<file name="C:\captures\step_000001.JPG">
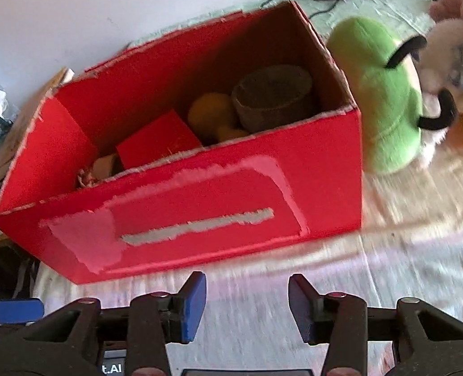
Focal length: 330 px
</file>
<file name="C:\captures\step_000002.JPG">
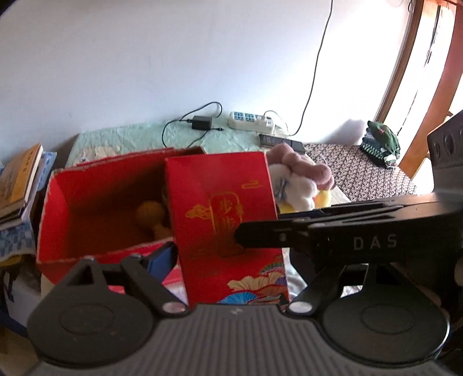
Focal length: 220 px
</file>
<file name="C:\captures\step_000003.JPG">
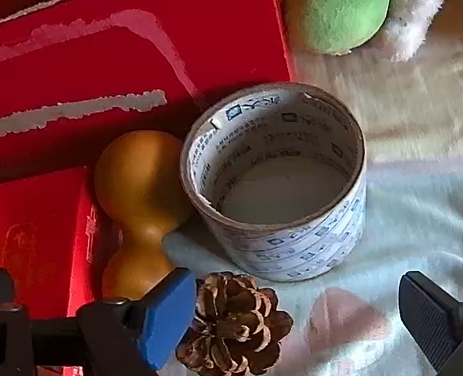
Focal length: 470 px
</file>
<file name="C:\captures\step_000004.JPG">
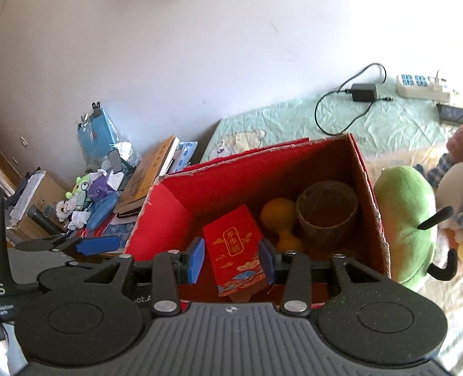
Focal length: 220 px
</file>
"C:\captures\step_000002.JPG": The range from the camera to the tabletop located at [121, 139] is 0.572 m.
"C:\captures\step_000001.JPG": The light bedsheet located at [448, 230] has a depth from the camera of 0.224 m.
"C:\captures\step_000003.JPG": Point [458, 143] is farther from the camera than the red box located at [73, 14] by 0.063 m.
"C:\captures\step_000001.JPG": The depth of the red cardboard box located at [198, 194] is 0.203 m.
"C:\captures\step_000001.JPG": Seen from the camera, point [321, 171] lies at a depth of 0.196 m.
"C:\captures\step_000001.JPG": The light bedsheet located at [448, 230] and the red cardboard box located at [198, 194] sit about 0.196 m from each other.
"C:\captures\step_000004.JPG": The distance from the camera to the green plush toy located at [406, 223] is 0.138 m.
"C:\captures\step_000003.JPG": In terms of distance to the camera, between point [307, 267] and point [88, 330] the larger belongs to point [307, 267].
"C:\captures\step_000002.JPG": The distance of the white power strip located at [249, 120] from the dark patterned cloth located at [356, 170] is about 0.595 m.
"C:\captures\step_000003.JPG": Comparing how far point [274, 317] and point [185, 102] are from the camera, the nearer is point [274, 317].
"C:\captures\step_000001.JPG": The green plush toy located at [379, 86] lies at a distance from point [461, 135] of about 0.146 m.
